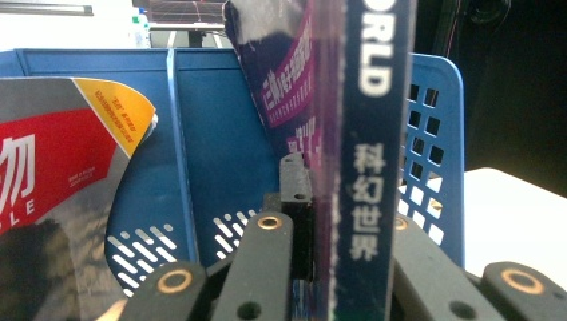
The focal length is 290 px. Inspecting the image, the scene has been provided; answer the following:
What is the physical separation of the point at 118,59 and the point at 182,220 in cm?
13.0

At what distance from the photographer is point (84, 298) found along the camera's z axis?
7.03 inches

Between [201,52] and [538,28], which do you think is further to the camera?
[538,28]

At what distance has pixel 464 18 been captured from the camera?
1.333m

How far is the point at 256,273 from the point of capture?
58 millimetres

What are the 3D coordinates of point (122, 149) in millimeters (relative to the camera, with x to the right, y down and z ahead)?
(-102, -7, 182)

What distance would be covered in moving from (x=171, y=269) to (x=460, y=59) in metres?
1.696

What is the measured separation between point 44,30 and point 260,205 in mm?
1289

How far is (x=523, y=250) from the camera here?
423 millimetres

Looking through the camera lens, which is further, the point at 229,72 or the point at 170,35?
the point at 170,35

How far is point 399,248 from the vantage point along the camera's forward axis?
2.56 inches

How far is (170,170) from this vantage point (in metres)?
0.221

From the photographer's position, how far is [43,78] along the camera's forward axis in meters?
0.116

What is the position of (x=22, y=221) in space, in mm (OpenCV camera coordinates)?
(-109, 25, 120)

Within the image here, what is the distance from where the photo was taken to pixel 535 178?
1.310m

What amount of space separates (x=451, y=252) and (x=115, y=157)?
9.04 inches

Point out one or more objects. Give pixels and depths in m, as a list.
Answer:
- curled cover [60,154]: 0.137 m

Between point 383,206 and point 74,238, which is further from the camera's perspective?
point 74,238
